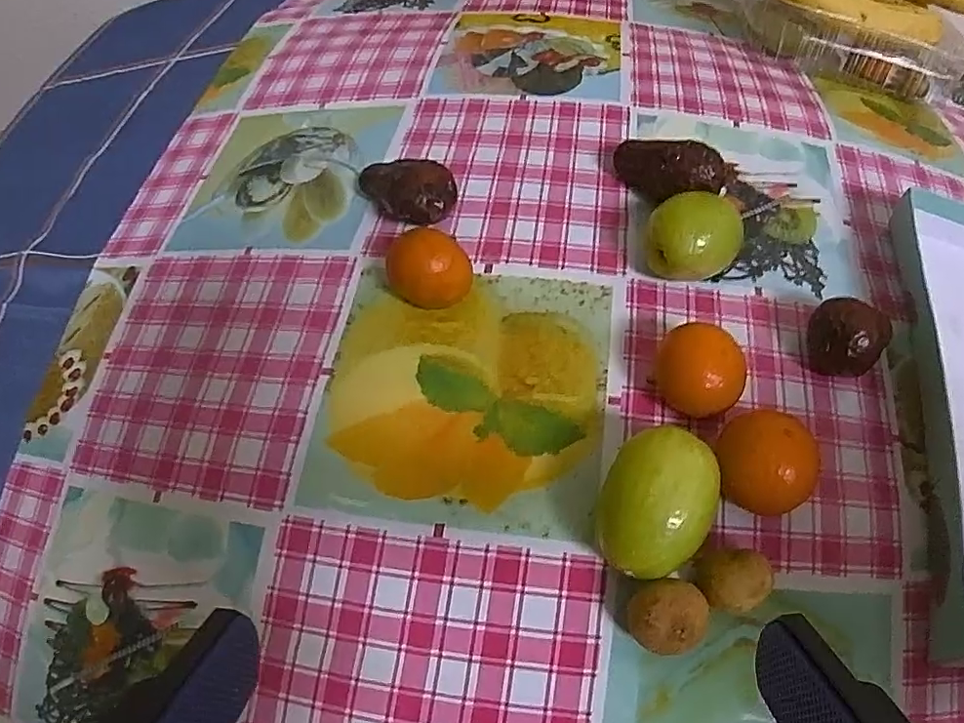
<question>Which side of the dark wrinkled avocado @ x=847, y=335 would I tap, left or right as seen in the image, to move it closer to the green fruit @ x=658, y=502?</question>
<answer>Right</answer>
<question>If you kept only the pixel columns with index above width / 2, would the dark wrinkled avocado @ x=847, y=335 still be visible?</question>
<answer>Yes</answer>
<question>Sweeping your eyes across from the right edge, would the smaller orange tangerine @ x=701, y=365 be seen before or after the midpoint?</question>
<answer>Before</answer>
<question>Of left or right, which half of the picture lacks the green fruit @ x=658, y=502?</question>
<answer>Left</answer>
